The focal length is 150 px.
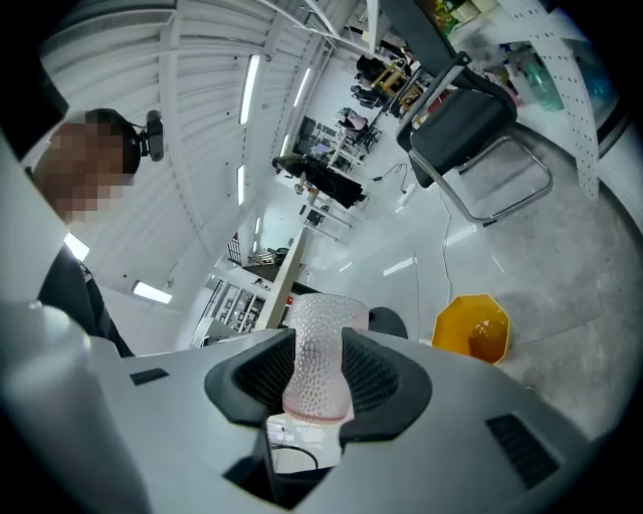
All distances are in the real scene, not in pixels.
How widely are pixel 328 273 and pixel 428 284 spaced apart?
1.848 meters

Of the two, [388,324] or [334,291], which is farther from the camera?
[334,291]

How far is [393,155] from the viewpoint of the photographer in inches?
77.64

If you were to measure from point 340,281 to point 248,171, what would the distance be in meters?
4.138

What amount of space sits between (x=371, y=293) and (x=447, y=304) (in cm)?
67.1

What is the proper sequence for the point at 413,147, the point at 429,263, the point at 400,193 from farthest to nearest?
the point at 400,193, the point at 429,263, the point at 413,147

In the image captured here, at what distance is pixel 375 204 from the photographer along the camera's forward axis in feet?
6.313

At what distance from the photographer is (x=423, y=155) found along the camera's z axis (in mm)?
524

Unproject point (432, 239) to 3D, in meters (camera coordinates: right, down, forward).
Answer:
(0.733, -0.090, 0.837)

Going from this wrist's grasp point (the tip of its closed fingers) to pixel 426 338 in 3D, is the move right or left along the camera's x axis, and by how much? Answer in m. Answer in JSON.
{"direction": "right", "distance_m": 0.548}

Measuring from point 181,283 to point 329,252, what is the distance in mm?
3849

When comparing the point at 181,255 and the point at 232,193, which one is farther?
the point at 232,193

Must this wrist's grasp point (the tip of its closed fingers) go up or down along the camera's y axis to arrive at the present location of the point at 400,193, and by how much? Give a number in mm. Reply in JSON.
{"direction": "up", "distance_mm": 689}

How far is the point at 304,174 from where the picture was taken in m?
2.020

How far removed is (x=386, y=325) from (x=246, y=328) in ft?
12.543

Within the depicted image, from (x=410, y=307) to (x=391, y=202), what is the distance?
3.876 feet

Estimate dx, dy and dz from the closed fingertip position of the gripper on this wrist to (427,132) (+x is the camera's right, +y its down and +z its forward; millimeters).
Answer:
(549, -659, 426)

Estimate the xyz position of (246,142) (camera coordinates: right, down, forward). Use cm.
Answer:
(-181.3, -281.8, 310.1)

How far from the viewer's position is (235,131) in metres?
2.525

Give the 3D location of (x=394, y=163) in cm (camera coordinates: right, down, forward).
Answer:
(107.2, -127.9, 182.3)

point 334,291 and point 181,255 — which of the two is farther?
point 181,255

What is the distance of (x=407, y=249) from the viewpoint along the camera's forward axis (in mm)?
1031

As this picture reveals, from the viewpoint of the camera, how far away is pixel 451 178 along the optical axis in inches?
31.77

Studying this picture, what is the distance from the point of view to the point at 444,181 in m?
0.447

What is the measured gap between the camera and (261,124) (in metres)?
3.250

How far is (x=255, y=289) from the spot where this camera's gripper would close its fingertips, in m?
4.515

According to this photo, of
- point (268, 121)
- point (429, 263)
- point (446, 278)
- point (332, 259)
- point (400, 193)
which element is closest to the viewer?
point (446, 278)
